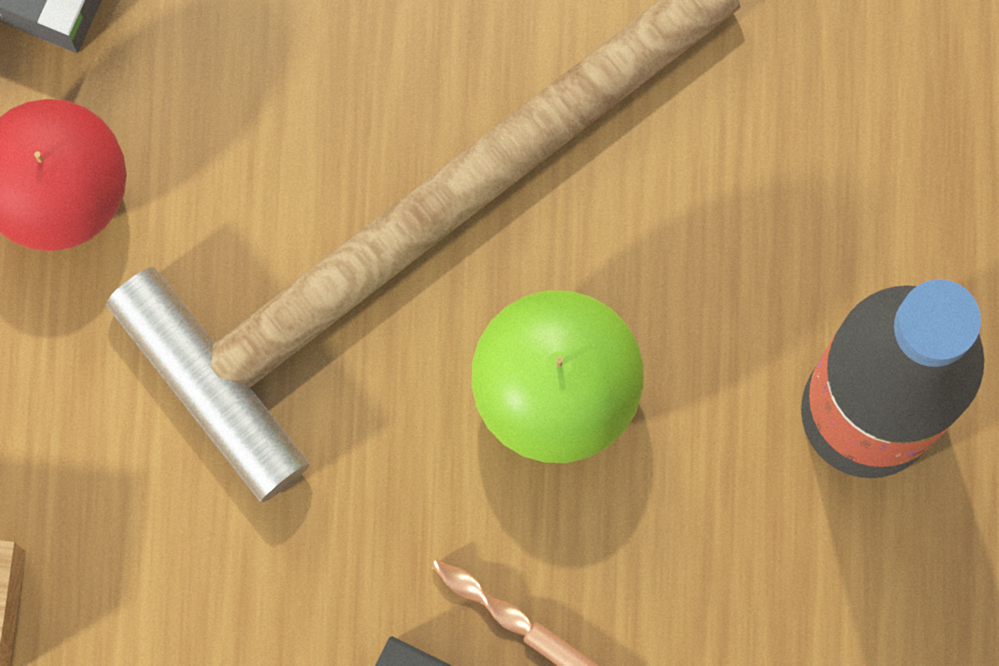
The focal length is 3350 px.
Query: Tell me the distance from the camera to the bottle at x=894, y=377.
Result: It's 1.29 metres away.
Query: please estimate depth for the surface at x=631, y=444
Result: That's 1.46 metres.
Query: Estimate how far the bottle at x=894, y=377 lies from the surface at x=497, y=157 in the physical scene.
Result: Somewhere around 0.25 metres.
